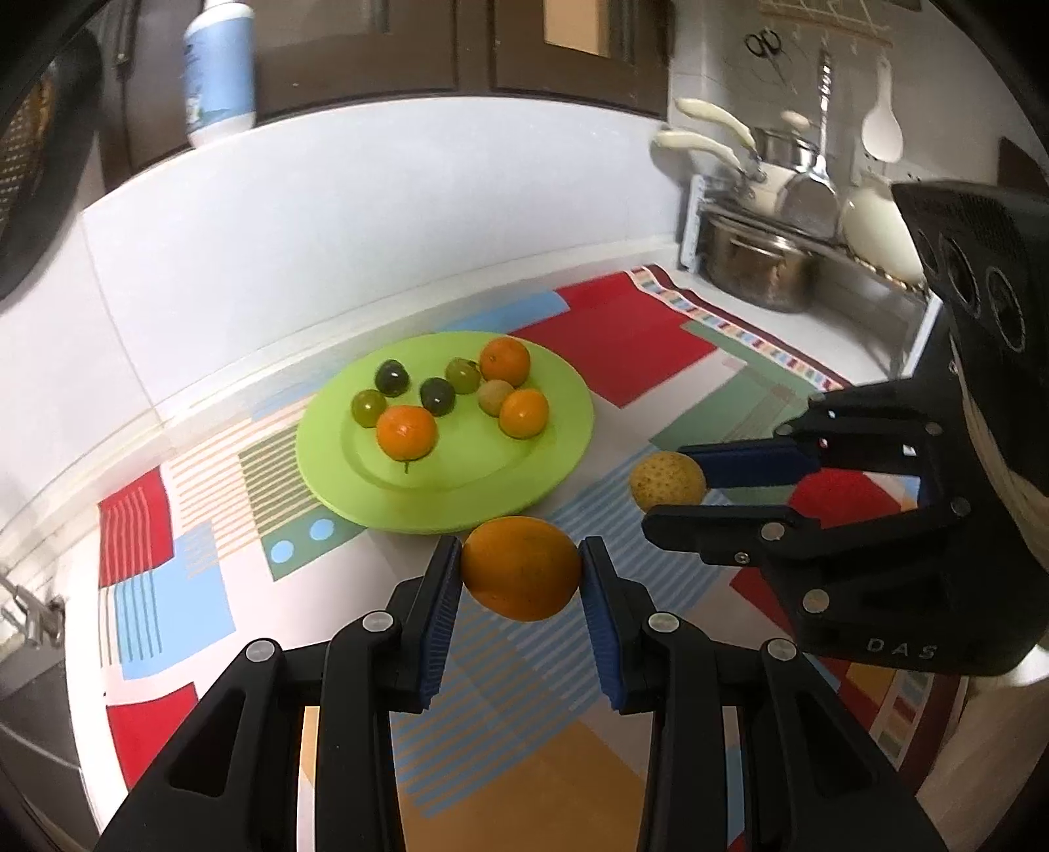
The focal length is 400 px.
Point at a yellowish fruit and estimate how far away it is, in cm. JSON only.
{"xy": [668, 477], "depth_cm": 13.3}
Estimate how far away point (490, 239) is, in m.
0.373
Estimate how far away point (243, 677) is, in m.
0.055
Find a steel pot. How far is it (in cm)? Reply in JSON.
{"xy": [752, 264], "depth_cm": 45.4}
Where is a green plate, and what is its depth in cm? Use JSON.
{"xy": [478, 474], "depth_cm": 25.6}
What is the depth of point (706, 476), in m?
0.143
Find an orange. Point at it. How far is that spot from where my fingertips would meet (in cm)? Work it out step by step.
Where the fingertips would meet: at (519, 549), depth: about 13.1 cm
Orange: at (522, 569), depth: about 10.4 cm
Forward = object depth - fingertip depth = 10.4 - 13.1 = -2.7 cm
Right of the fingertips: about 0.1 cm
Down from the fingertips: about -0.2 cm
Total distance = sqrt(forward^2 + right^2 + down^2) = sqrt((-2.7)^2 + 0.1^2 + (-0.2)^2) = 2.7 cm
